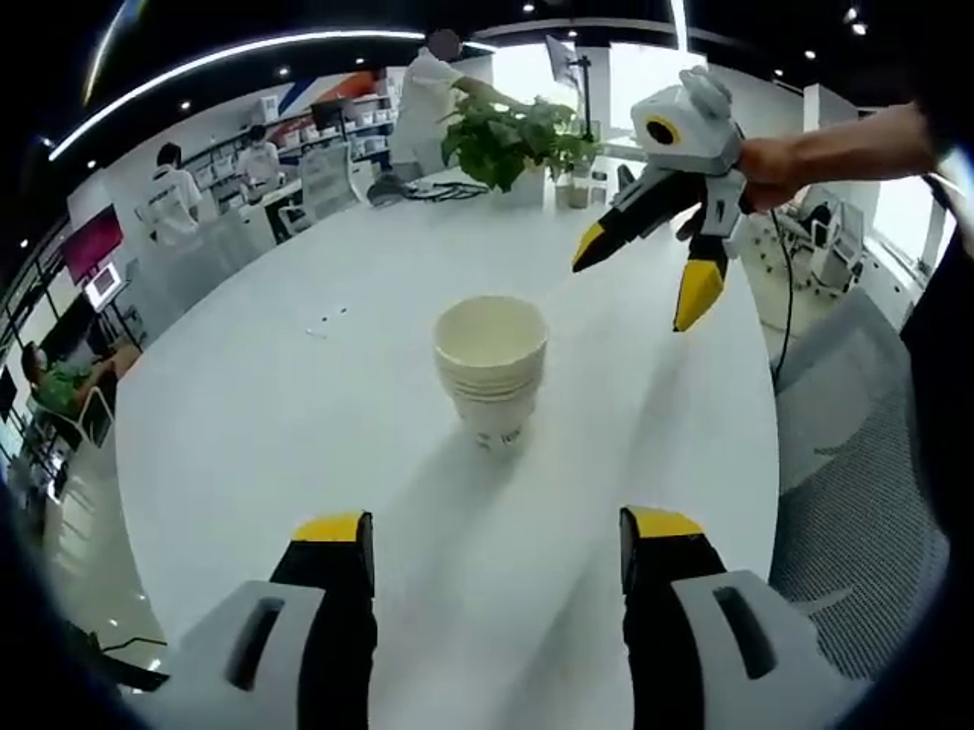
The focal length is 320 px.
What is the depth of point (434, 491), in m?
0.246
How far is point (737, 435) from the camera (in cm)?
25.2
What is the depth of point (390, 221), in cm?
76.5
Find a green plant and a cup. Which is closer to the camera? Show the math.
Green plant: pixel (495, 143), depth: about 61.6 cm
Cup: pixel (492, 338), depth: about 22.0 cm
Depths: 22.0 < 61.6
Closer to the camera: cup
